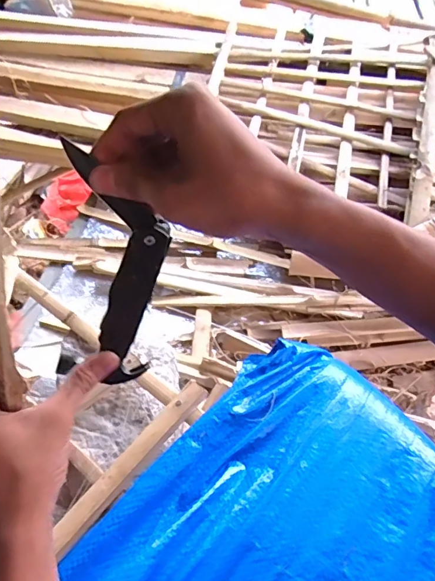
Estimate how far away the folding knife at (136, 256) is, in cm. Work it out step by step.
Edge pixels: (65, 138), (110, 385)
True size parallel to the image plane ~ 18.5 cm
Size in pixels = sqrt((110 - 65)**2 + (385 - 138)**2) = 251 px
Focal length ~ 460 px
Distance from the camera = focal length * true size / size in pixels = 460 * 18.5 / 251 = 33.9 cm
